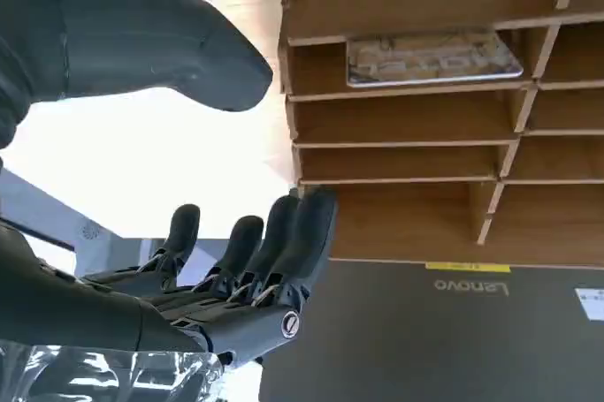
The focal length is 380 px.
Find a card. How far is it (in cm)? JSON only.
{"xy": [432, 57], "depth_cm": 13.4}
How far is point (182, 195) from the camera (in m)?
0.53
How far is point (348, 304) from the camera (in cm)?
35.2
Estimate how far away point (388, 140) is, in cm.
18.5
